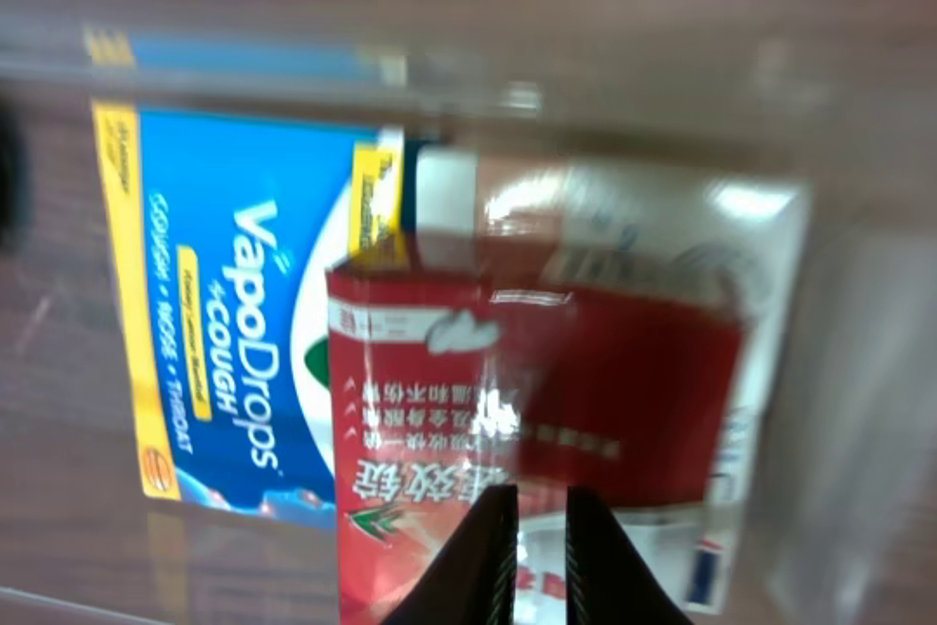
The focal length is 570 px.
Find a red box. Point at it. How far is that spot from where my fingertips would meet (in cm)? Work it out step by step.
Where the fingertips would meet: at (529, 517), depth ≈ 9.5 cm
Red box: at (533, 358), depth ≈ 9.2 cm
Ahead = object depth − fingertip depth = 9.2 − 9.5 = -0.3 cm
Right of the fingertips ≈ 0.1 cm
Down from the fingertips ≈ -2.7 cm
Distance = √(ahead² + right² + down²) = √((-0.3)² + 0.1² + (-2.7)²) = 2.7 cm
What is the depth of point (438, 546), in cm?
10.4
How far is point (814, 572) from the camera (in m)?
0.177
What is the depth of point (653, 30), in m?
0.143
